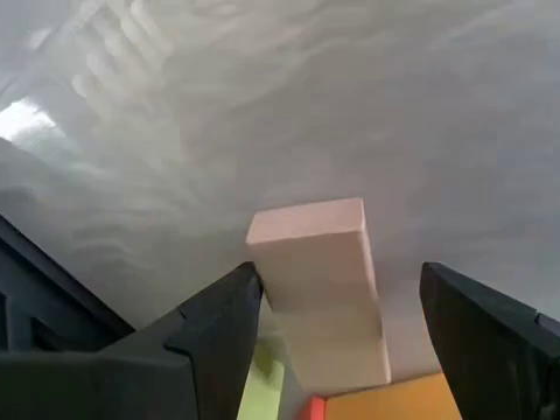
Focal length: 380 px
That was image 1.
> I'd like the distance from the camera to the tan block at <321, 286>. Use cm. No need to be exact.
10
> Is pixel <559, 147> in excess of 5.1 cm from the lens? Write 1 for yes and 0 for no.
1
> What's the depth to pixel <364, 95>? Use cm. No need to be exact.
9
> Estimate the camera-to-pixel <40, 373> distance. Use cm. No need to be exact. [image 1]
4
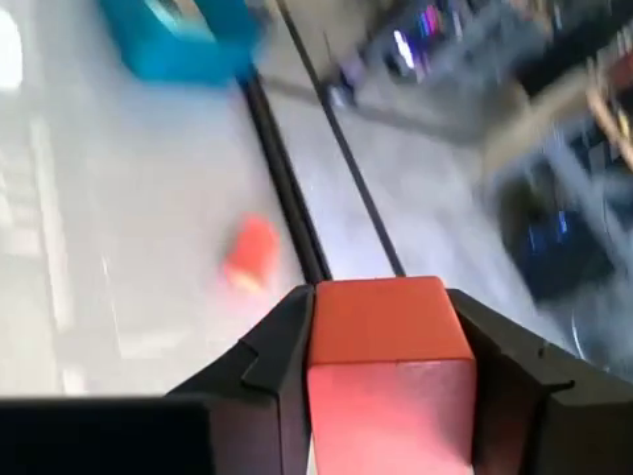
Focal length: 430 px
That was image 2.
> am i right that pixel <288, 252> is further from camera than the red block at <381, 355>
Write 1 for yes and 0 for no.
1
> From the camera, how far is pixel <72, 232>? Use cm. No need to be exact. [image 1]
13
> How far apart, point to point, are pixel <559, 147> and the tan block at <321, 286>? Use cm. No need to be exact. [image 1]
7
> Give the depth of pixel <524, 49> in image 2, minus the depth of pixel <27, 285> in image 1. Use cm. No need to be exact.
281
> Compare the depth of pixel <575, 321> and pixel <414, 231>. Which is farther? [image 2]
pixel <575, 321>
